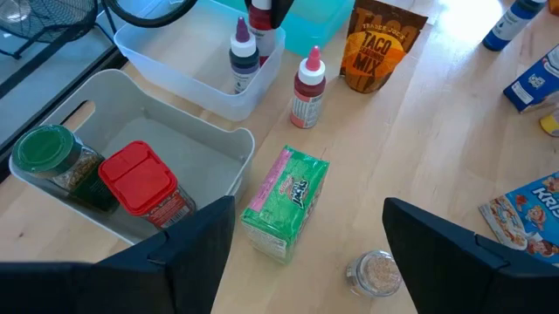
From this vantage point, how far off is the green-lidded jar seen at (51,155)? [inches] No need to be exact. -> Around 9 in.
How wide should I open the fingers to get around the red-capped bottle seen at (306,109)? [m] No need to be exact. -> About 0.03 m.
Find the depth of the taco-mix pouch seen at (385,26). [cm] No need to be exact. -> 32 cm or so.
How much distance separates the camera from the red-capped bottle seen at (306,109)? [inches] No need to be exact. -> That's 13 in.
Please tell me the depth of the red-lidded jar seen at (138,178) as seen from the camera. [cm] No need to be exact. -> The red-lidded jar seen at (138,178) sits about 24 cm away.
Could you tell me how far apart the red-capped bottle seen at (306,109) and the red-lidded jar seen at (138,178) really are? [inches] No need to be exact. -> Around 8 in, point to point.
